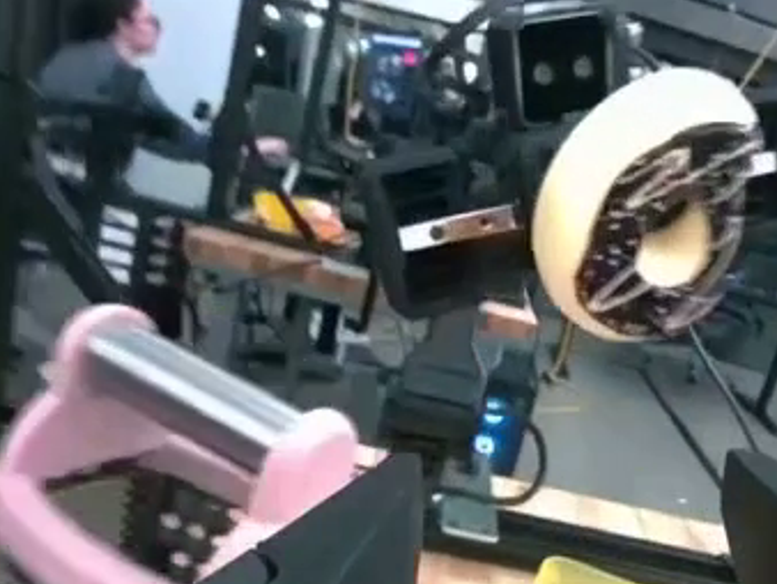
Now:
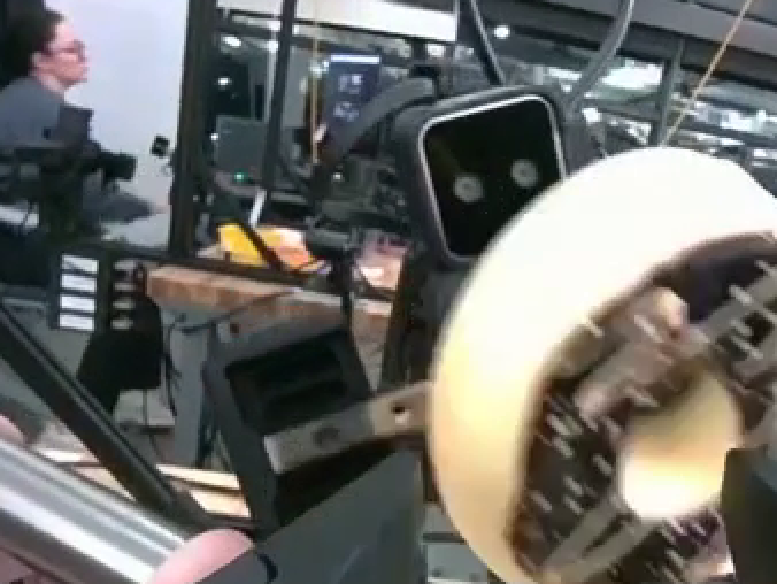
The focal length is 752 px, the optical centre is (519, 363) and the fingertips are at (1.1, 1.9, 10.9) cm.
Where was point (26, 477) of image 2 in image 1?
[171, 361]
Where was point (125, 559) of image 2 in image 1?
[254, 426]
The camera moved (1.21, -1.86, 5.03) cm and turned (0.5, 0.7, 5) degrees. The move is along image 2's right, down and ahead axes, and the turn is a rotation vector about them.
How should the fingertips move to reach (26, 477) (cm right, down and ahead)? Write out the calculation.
Same point in image 1: (171, 361)
Lens distortion: small
Without the rotation = (171, 361) rotated by (-0.5, -0.7, -5) degrees = (161, 398)
Parallax in x = 161 − 26 = 135 px
Pixels from centre = 161 − 519 = -358 px
Depth = (focal length × move right − pixels from centre × move ahead) / parallax = (752 × 1.21 − (-358) × 5.03) / 135 = (909.92 − (-1800.74)) / 135 = 2710.66 / 135 = 20.1 cm
Right of the camera = (x − centre x) × depth / focal length = (26 − 519) × 20.1 / 752 = -13.2 cm
Down from the camera = (y − centre y) × depth / focal length = (477 − 363) × 20.1 / 752 = 3.0 cm
Offset = (right, down, depth) − fingertips = (-13.2, 3.0, 20.1) − (1.1, 1.9, 10.9) = (-14.3, 1.1, 9.2) cm
Between the fingers? no
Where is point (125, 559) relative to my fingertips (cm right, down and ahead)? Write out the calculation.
Same point in image 1: (254, 426)
Lens distortion: small
Without the rotation = (254, 426) rotated by (-0.5, -0.7, -5) degrees = (250, 456)
Parallax in x = 250 − 125 = 125 px
Pixels from centre = 250 − 519 = -269 px
Depth = (focal length × move right − pixels from centre × move ahead) / parallax = (752 × 1.21 − (-269) × 5.03) / 125 = (909.92 − (-1353.07)) / 125 = 2262.99 / 125 = 18.1 cm
Right of the camera = (x − centre x) × depth / focal length = (125 − 519) × 18.1 / 752 = -9.5 cm
Down from the camera = (y − centre y) × depth / focal length = (559 − 363) × 18.1 / 752 = 4.7 cm
Offset = (right, down, depth) − fingertips = (-9.5, 4.7, 18.1) − (1.1, 1.9, 10.9) = (-10.6, 2.8, 7.2) cm
Between the fingers? no
